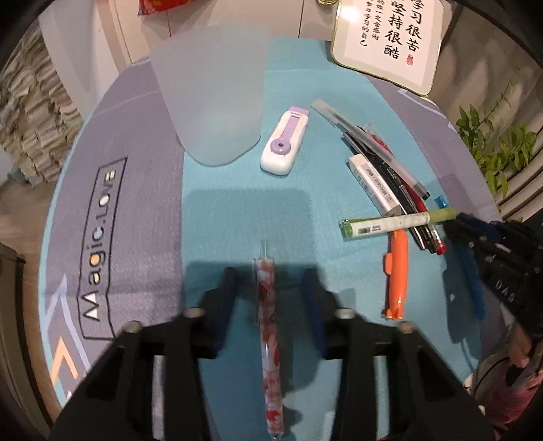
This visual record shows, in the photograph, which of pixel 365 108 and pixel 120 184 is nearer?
pixel 120 184

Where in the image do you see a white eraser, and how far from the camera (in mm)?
(372, 183), 149 mm

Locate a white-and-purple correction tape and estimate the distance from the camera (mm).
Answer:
(285, 139), 151 mm

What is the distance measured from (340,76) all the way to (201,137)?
9.31 inches

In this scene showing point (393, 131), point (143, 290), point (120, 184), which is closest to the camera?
point (143, 290)

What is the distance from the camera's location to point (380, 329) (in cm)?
6.9

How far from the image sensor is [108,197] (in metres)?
0.141

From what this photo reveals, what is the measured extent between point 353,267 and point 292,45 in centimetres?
38.1

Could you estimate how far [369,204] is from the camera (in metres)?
0.152

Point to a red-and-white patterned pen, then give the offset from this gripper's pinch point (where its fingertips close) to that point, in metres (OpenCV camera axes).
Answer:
(270, 339), offset (-0.001, 0.033, -0.025)

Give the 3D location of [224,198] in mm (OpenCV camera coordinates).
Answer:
(-35, -16, 147)

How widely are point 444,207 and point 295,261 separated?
0.532ft

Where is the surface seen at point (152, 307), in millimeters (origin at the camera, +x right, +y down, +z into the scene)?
(-78, 56, 111)

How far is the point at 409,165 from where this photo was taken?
17.5 cm

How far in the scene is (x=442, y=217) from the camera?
0.138 metres

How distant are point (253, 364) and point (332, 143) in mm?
185

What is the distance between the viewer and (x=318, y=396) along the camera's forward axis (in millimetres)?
95

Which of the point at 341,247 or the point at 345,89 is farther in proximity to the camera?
the point at 345,89

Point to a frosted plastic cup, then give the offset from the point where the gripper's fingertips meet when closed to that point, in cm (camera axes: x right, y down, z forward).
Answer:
[210, 102], offset (-3.6, -10.5, -2.7)

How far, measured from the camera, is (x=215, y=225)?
0.138 metres

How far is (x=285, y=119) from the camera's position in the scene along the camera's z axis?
0.164 meters
